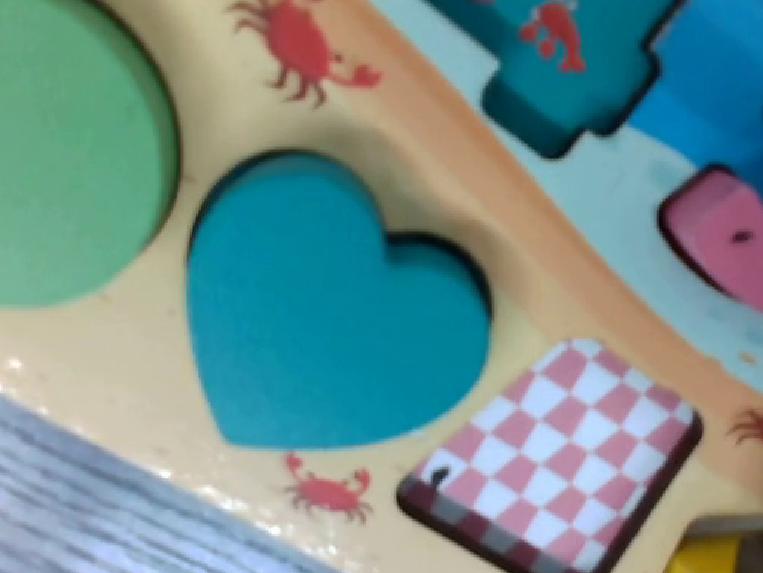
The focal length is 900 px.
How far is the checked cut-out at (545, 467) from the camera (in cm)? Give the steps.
Physical size ≈ 3.2 cm
Endpoints: (485, 556), (620, 359)
Apparent size = √((620 - 485)² + (556 - 359)²) = 239 px
Depth = focal length × physical size / apparent size = 900 × 3.2 / 239 = 12.1 cm
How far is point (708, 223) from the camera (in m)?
0.09
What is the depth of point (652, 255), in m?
0.10
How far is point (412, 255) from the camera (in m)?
0.10
